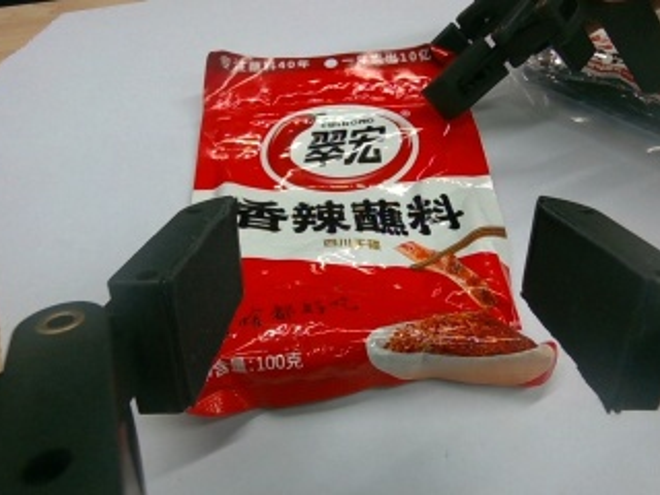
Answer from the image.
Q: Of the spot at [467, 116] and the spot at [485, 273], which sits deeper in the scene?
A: The spot at [467, 116]
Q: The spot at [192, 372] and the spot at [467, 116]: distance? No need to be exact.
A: About 23cm
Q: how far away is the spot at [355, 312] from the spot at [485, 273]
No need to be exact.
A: About 6cm
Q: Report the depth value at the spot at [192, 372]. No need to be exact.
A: About 8cm
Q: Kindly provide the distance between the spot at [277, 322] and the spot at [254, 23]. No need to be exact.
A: About 29cm
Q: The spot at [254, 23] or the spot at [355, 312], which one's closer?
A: The spot at [355, 312]
